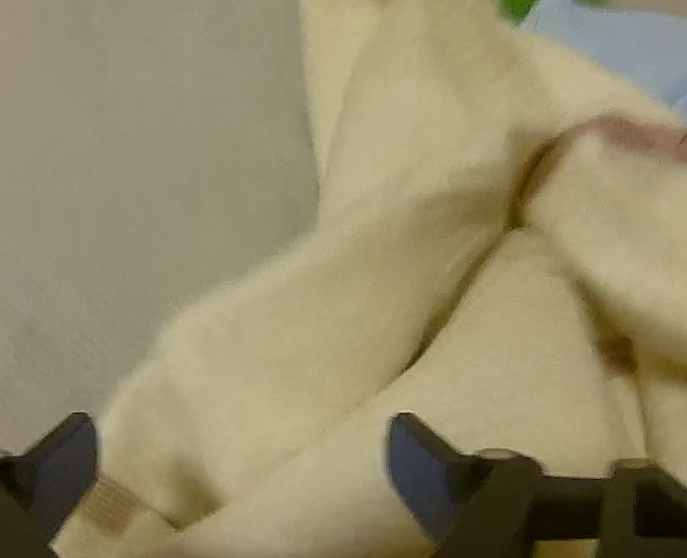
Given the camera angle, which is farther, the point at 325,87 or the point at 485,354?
the point at 325,87

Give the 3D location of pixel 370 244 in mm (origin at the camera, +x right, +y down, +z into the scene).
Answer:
(8, -10, 175)

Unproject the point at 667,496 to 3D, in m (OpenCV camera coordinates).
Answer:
(0.049, 0.032, 0.079)

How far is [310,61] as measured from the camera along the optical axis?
0.269m

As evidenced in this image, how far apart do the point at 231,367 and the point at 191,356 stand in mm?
14

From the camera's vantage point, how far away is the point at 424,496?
10.9 centimetres

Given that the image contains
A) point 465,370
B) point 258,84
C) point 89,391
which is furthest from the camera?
point 258,84

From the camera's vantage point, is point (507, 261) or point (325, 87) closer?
point (507, 261)

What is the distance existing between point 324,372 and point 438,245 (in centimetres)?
4.8

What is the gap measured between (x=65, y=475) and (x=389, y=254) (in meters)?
0.106

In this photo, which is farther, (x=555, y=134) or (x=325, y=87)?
(x=325, y=87)

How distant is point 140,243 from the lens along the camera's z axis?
22.9 cm

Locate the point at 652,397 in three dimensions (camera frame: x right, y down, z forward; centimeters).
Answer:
(10.1, 3.8, 18.2)

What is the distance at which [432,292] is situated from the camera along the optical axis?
17.7 centimetres

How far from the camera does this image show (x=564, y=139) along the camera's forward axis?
192mm

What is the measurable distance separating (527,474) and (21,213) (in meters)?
0.216

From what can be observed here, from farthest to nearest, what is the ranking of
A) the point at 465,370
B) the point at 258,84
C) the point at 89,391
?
the point at 258,84 → the point at 89,391 → the point at 465,370

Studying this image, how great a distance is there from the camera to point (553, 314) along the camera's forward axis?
0.532 feet

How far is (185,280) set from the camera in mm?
225

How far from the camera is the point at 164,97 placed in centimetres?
26.0

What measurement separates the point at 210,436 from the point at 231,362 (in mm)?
23

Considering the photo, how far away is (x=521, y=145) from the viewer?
7.07 inches

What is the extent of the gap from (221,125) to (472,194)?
0.129 meters
